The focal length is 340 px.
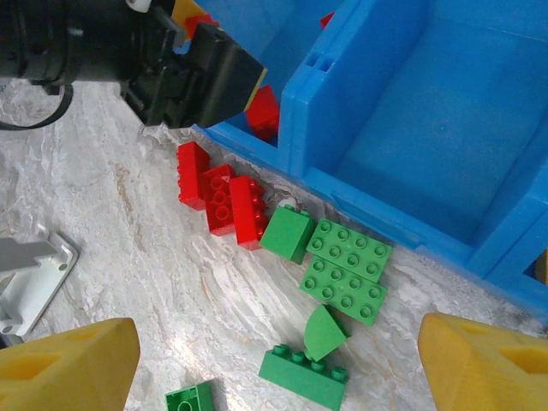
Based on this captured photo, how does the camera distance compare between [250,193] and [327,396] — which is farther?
[250,193]

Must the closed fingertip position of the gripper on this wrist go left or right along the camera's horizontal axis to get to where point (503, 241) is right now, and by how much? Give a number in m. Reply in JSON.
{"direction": "right", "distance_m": 0.123}

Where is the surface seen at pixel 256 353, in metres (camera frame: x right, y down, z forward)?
(-0.016, 0.128, 0.289)

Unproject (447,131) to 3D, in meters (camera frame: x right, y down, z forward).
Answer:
(0.152, -0.066, 0.293)

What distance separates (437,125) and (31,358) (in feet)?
1.044

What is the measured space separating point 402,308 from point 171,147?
29.5 centimetres

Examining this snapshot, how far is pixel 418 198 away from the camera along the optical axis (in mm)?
284

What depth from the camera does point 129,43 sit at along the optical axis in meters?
0.180

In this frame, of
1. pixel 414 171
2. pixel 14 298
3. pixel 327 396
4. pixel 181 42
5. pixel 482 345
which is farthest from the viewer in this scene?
pixel 14 298

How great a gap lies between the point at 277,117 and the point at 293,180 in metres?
0.070

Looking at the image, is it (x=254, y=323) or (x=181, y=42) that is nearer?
(x=181, y=42)

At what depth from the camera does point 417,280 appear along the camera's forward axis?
268mm

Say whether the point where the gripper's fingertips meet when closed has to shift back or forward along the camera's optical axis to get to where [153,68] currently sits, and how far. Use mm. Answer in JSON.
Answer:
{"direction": "forward", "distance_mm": 92}

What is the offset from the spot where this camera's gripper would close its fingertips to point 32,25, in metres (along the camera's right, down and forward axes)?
(-0.108, -0.115, 0.053)

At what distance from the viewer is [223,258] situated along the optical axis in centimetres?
32.7

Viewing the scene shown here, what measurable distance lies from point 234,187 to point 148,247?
0.125 metres

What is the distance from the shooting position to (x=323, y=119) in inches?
9.60

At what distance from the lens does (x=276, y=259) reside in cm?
30.9

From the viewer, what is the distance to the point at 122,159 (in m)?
0.408

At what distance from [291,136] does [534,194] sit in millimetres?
148

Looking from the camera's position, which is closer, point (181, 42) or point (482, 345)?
point (482, 345)

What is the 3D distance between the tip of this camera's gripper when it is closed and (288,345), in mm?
207

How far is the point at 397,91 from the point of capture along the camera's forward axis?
0.319 metres

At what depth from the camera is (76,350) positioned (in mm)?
71

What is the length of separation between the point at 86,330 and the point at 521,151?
318 mm

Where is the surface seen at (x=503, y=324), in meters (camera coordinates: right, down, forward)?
(0.167, 0.087, 0.241)

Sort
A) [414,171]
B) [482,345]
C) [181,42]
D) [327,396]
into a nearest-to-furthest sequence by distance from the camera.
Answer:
1. [482,345]
2. [181,42]
3. [327,396]
4. [414,171]
